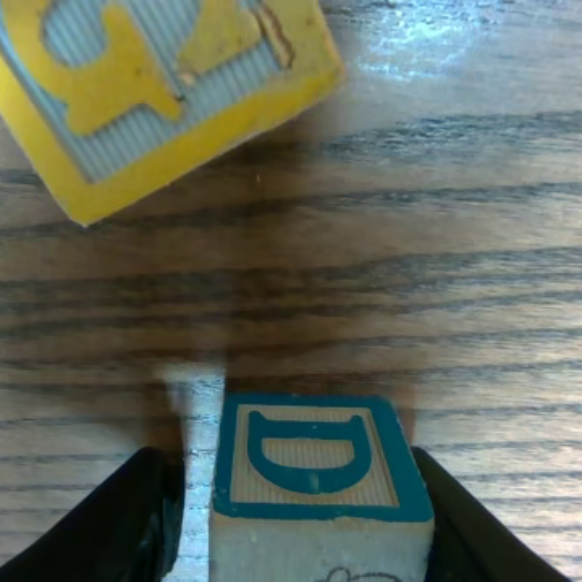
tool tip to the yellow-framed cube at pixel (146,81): 7.2 cm.
